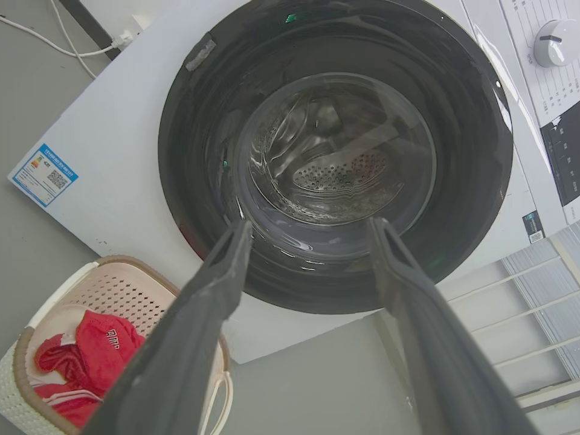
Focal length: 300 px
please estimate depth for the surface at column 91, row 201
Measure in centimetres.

53.4 centimetres.

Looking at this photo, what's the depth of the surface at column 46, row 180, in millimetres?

523 millimetres.

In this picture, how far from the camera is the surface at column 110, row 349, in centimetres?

49.4 centimetres.

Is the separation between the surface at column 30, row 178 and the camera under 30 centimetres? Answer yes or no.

No.

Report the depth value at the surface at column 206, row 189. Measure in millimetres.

467 millimetres.

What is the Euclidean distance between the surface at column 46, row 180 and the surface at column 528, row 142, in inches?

30.6 inches.

